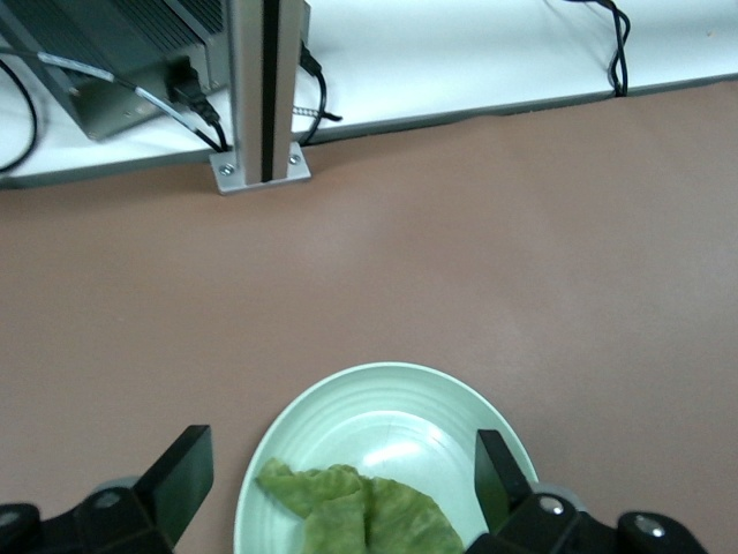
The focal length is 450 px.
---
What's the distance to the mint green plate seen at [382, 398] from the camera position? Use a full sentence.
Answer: Relative to the camera, the mint green plate seen at [382, 398] sits at a depth of 31.9 centimeters.
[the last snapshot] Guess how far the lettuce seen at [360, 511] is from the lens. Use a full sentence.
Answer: The distance between the lens and the lettuce seen at [360, 511] is 27.0 centimeters.
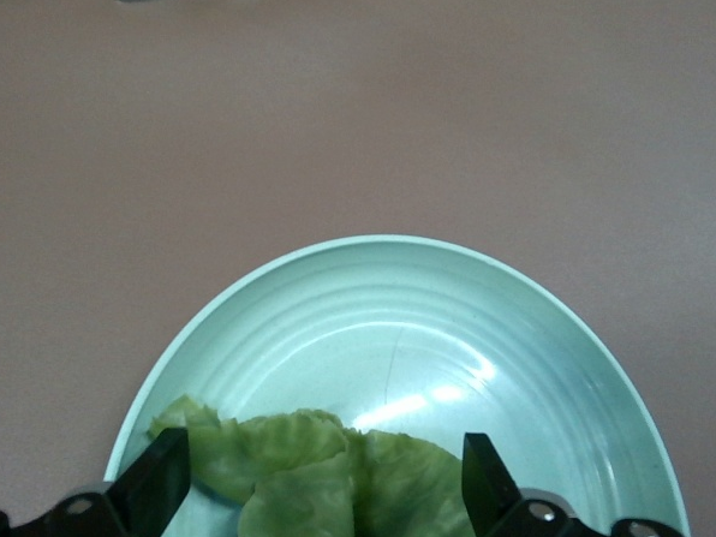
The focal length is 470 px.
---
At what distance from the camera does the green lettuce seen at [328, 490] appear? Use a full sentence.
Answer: In camera coordinates, the green lettuce seen at [328, 490] has a depth of 14.6 centimeters.
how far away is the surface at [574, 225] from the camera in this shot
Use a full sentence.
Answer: The surface at [574, 225] lies at roughly 24.7 centimeters from the camera.
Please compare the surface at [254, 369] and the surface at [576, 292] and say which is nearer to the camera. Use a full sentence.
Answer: Comparing how far the surface at [254, 369] and the surface at [576, 292] are from the camera, the nearer is the surface at [254, 369].
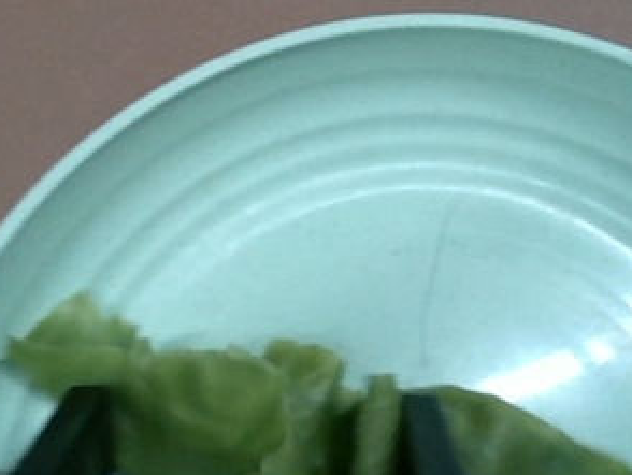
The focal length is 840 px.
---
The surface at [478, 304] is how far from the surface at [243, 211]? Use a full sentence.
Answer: The straight-line distance between the surface at [243, 211] and the surface at [478, 304] is 5.2 centimeters.
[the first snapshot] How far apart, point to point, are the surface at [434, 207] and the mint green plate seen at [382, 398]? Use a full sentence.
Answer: The surface at [434, 207] and the mint green plate seen at [382, 398] are 19.0 centimeters apart.
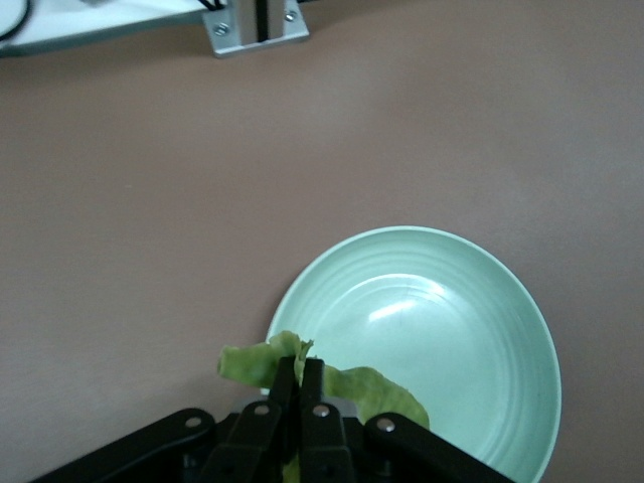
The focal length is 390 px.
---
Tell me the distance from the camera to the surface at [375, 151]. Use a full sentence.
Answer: The distance from the camera to the surface at [375, 151] comes out to 31.5 centimeters.
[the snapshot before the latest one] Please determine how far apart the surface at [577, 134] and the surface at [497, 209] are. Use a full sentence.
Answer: The estimated distance from the surface at [497, 209] to the surface at [577, 134] is 2.4 centimeters.
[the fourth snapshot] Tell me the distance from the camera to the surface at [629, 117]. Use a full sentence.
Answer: The surface at [629, 117] has a depth from the camera of 35.3 centimeters.
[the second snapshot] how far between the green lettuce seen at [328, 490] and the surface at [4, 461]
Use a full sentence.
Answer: The real-world distance between the green lettuce seen at [328, 490] and the surface at [4, 461] is approximately 10.8 centimeters.
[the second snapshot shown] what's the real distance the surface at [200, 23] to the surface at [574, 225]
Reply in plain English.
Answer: Straight-line distance, the surface at [200, 23] to the surface at [574, 225]: 22.8 centimeters.
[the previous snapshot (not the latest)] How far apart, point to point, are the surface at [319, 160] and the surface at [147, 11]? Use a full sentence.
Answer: The distance of the surface at [319, 160] from the surface at [147, 11] is about 5.7 centimeters.
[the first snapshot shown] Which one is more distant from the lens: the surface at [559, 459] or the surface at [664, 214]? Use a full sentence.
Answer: Out of the surface at [559, 459] and the surface at [664, 214], the one further from the camera is the surface at [664, 214].
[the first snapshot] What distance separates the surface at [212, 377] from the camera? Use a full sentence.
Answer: The estimated depth of the surface at [212, 377] from the camera is 30.9 centimeters.
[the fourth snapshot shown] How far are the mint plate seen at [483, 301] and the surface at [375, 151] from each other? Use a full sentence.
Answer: Going straight from the mint plate seen at [483, 301] to the surface at [375, 151] covers 14.2 centimeters.
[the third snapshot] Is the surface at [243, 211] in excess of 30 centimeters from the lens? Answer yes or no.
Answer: no
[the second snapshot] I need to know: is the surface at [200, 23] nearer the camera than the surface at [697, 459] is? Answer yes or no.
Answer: no
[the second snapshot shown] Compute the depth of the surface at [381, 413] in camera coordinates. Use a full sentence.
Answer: The distance between the lens and the surface at [381, 413] is 17.9 centimeters.
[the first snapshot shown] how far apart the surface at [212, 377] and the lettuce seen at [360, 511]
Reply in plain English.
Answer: Straight-line distance, the surface at [212, 377] to the lettuce seen at [360, 511]: 13.2 centimeters.
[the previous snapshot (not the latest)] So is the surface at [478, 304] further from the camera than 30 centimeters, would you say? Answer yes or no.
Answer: no
